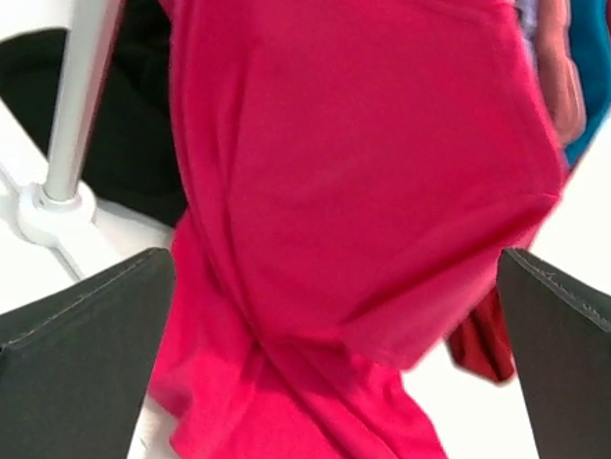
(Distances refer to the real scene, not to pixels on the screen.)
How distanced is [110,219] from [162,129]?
9.6 centimetres

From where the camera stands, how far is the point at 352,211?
38.4 cm

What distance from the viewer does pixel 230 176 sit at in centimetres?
46.4

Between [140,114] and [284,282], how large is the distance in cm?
21.5

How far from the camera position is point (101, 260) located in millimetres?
459

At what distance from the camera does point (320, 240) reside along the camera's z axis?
1.342 ft

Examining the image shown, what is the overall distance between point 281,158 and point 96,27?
16.7 cm

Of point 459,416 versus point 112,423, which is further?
point 459,416

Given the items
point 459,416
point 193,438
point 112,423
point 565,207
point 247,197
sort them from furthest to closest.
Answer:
point 565,207
point 459,416
point 247,197
point 193,438
point 112,423

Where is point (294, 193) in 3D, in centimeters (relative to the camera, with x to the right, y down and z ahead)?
(-0.8, -2.8, 41.7)

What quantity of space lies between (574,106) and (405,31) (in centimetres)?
13.9

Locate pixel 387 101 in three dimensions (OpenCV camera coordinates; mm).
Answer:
(53, -83, 344)

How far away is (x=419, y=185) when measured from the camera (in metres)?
0.34

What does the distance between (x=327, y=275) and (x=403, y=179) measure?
103 millimetres

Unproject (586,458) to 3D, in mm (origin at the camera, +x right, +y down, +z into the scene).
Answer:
(49, 40, 92)

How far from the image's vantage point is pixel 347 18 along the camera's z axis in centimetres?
35.1

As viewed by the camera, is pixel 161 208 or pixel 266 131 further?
pixel 161 208

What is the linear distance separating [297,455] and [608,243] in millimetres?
570

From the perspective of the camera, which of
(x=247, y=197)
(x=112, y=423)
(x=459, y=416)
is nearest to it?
(x=112, y=423)

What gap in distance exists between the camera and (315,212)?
1.335 feet

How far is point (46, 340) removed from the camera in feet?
0.31

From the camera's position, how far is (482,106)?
0.992 feet

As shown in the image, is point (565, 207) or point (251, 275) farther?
point (565, 207)
